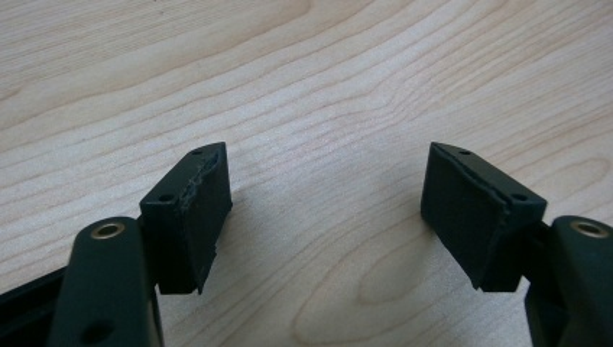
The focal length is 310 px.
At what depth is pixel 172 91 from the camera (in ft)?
0.41

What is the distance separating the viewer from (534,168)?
113 millimetres

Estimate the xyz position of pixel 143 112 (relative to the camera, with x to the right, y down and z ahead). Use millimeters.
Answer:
(-64, -24, 122)

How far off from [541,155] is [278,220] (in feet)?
0.33

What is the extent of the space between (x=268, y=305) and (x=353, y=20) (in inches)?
4.97

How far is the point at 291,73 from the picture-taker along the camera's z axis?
5.17 inches

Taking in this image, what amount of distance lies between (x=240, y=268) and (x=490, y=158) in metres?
0.10

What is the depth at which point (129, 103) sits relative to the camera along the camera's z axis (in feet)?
0.41

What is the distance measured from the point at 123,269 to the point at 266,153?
6.7 centimetres

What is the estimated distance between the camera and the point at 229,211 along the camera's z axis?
0.10 meters

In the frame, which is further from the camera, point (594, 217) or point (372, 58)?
point (372, 58)

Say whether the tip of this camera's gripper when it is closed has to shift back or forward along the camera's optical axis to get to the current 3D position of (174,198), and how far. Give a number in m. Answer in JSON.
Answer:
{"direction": "back", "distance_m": 0.042}

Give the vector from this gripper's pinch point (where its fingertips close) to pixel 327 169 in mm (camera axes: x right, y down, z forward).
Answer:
(3, 3, 5)

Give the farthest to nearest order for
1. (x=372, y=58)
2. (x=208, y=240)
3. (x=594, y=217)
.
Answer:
1. (x=372, y=58)
2. (x=594, y=217)
3. (x=208, y=240)

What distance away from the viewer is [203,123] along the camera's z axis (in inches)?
4.74

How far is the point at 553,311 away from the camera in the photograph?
0.199 ft

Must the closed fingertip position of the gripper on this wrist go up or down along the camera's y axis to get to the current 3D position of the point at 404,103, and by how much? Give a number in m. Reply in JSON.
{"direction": "up", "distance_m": 0.023}

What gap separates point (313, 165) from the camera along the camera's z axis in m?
0.11

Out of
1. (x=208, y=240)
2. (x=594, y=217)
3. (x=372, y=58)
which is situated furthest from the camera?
(x=372, y=58)

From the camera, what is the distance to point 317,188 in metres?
0.11

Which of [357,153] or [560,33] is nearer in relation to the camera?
[357,153]

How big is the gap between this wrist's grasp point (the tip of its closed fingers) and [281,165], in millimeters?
15

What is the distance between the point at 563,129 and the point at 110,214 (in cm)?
16.9

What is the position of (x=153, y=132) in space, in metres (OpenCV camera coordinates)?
(-0.058, -0.016, 0.118)

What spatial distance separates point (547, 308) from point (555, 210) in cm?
6.0

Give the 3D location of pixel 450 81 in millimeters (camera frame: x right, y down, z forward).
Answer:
(60, -38, 130)
